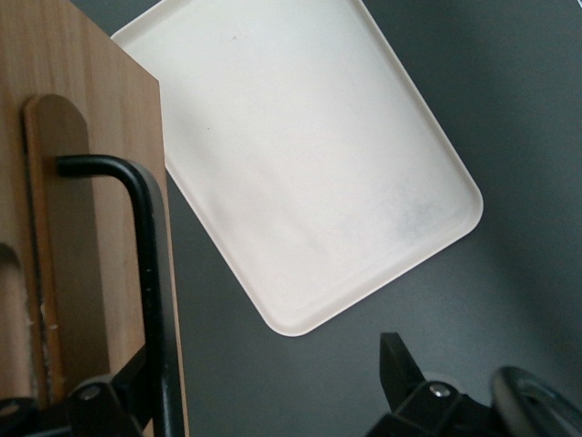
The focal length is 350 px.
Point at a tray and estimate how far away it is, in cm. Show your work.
Pixel: (320, 173)
Edge pixels: (185, 198), (400, 64)
Apparent size = sqrt((400 - 185)^2 + (198 - 64)^2) = 253 px
Physical size: about 27.0 cm
Depth = focal length * physical size / apparent size = 350 * 27.0 / 253 = 37.4 cm
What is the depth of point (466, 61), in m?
0.368
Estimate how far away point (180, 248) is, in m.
0.390
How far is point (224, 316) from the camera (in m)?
0.392
